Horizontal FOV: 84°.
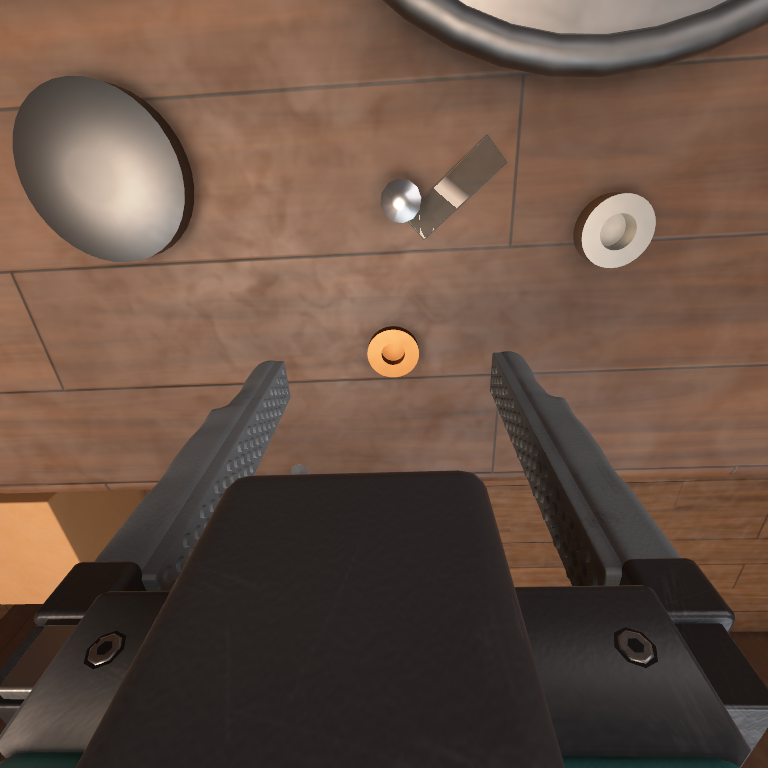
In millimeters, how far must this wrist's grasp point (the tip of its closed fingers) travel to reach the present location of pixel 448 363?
247

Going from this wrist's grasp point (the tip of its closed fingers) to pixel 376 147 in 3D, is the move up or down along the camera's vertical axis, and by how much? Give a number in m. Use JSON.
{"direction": "up", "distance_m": 0.179}

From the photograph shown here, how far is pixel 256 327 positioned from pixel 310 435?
0.417 feet

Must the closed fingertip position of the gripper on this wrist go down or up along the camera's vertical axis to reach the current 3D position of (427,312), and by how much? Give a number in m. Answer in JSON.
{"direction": "up", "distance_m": 0.062}

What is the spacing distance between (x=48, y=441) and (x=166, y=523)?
0.492 metres

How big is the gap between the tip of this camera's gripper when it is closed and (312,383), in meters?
0.262

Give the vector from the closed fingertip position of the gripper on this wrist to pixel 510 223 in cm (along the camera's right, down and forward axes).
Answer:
(10.3, -12.9, 18.0)

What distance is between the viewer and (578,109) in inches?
12.29

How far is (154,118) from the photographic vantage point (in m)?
0.307

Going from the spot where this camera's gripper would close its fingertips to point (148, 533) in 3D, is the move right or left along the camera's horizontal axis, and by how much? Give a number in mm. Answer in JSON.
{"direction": "left", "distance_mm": 50}

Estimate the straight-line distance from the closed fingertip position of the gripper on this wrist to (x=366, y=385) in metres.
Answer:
0.252

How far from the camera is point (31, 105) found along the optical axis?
11.87 inches

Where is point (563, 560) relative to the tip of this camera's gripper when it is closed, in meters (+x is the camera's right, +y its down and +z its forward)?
(0.038, 0.043, -0.074)

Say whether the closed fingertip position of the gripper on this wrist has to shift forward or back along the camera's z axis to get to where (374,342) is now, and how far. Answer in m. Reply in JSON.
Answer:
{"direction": "forward", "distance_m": 0.220}

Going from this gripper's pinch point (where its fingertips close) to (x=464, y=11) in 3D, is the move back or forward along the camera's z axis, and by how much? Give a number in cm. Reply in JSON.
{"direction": "forward", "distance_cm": 8.2}

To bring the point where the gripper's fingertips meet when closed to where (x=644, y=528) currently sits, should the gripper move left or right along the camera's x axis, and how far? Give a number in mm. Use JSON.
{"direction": "right", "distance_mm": 48}

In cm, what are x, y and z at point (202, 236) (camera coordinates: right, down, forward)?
(-15.5, -12.6, 35.9)

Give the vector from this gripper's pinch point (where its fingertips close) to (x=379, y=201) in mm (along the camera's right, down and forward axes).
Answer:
(-5, -145, 175)

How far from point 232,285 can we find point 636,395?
1.313 ft

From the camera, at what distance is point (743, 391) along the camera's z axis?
41.3cm
